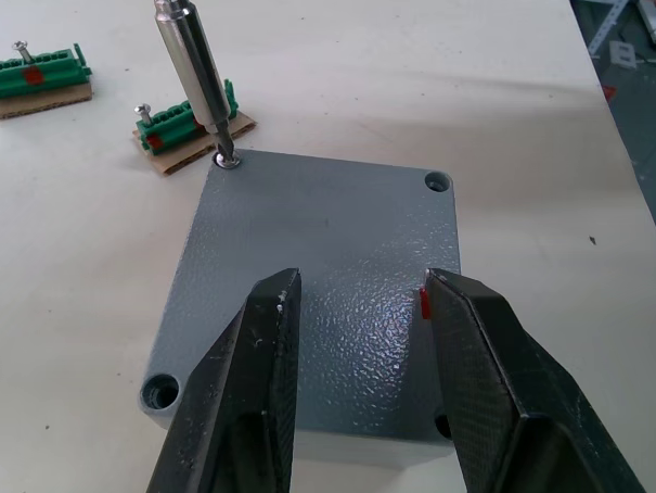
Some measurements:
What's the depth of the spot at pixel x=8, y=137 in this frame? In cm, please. That's 19.8cm.
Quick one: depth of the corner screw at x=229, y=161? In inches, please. The corner screw at x=229, y=161 sits about 4.8in away.
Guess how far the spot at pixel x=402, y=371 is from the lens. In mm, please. Roughly 93mm from the viewpoint.
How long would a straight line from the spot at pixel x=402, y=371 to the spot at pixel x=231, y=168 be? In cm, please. About 7.1cm.
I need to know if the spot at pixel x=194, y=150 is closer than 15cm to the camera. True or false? false
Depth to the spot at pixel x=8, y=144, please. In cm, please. Somewhere near 19.6cm.
